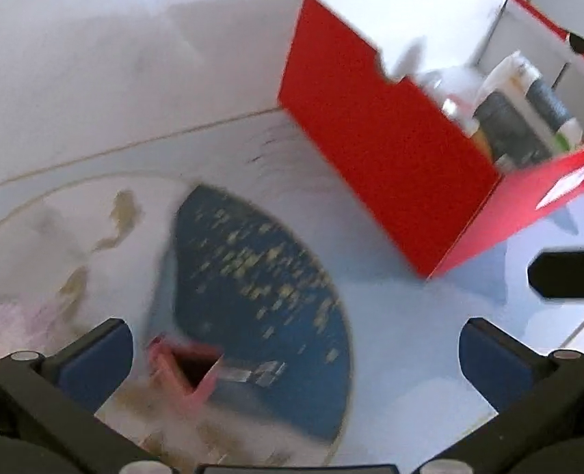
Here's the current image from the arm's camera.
Question: depth from camera for the small pink open carton at (187, 368)
(in cm)
Answer: 22.8 cm.

Question: Point (134, 91) or point (420, 341), farther from camera?
Answer: Point (134, 91).

Question: what's the real distance the small pink open carton at (187, 368) to point (48, 200)
(in cm)
Answer: 17.0 cm.

